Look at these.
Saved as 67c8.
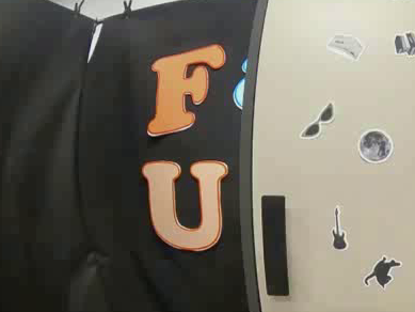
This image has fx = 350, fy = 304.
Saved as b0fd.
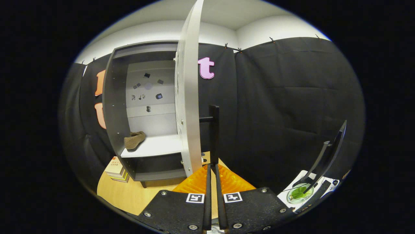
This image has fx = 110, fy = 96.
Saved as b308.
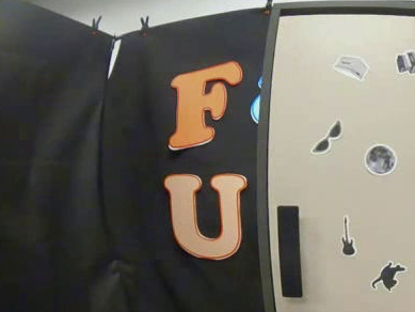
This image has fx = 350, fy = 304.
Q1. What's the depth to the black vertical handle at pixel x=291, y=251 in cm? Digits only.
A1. 35.9

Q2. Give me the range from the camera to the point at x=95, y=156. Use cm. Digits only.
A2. 115.0

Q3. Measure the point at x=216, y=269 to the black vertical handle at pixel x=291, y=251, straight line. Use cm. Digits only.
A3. 67.7

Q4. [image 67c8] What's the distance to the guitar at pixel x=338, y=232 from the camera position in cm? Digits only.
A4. 32.0

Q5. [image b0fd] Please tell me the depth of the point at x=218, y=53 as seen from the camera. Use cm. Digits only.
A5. 75.8

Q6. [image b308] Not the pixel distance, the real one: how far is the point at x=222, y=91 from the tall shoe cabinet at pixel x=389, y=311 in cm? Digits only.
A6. 84.7

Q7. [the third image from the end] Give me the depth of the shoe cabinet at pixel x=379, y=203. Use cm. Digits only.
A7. 31.0

